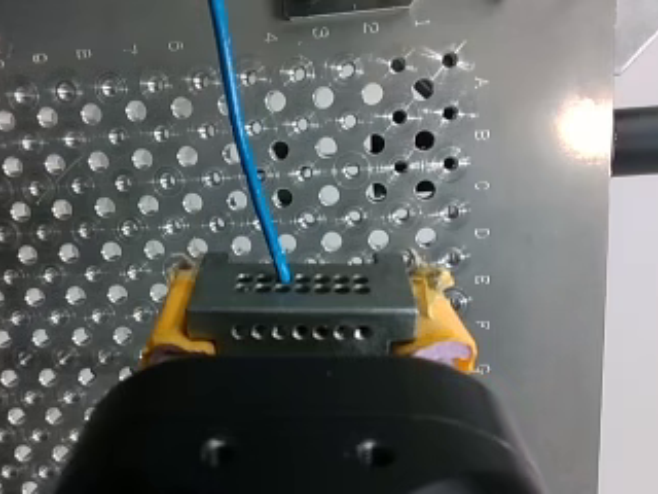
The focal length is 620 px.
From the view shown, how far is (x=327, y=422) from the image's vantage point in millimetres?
76

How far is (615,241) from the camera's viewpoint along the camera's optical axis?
0.979 feet

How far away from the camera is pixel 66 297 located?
0.286 meters

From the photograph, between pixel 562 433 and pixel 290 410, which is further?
pixel 562 433

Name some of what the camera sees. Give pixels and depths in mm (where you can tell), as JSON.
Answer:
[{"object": "blue cable", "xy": [245, 145]}, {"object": "black connector", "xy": [295, 299], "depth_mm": 115}]

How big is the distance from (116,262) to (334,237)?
101mm

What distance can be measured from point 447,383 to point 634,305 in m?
0.257

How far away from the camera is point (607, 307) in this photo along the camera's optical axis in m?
0.305

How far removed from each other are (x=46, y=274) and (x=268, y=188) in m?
0.113

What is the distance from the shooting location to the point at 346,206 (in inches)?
10.87

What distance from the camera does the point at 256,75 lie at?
26.3 cm

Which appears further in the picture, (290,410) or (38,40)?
(38,40)

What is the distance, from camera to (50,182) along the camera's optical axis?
0.906 feet

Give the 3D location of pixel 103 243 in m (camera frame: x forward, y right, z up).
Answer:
(0.281, -0.103, 0.001)

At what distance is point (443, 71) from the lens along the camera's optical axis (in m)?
0.259

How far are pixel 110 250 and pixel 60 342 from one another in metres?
0.052

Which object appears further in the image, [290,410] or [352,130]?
[352,130]

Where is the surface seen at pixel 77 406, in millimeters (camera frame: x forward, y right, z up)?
(293, -122, -77)
